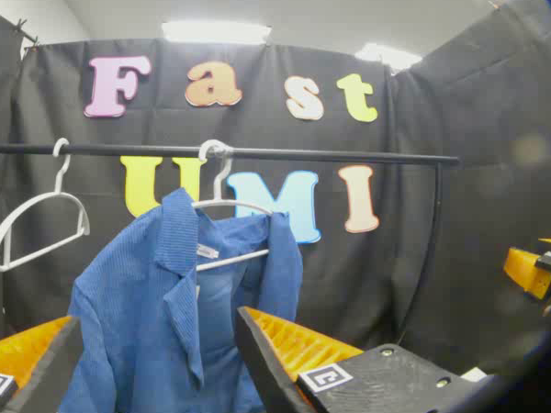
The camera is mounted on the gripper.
The distance between the lens and the point at 140,132 is 101.2 centimeters.
The distance between the camera and the point at 270,377 comes out to 9.8 centimeters.
Straight-line distance, the point at 259,262 to the point at 270,377: 39.7 centimeters.
The point at 253,146 sits 112.4 centimeters from the camera.
The distance of the point at 261,63 from the point at 140,132 is about 65.2 centimeters.
The image puts the point at 261,63 at a depth of 118.7 centimeters.
